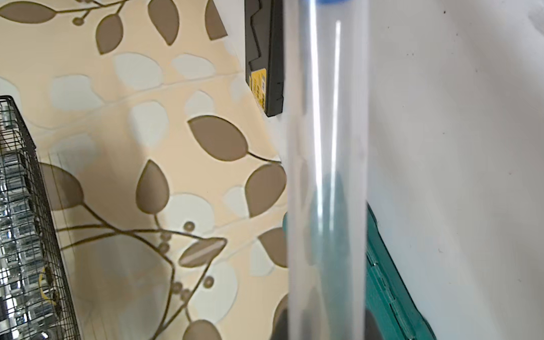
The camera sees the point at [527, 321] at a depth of 22.2 centimeters.
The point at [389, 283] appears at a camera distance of 34.1 centimeters.
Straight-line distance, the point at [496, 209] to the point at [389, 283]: 15.5 centimeters.
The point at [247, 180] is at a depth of 62.3 centimeters.
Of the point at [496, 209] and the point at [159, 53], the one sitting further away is the point at [159, 53].
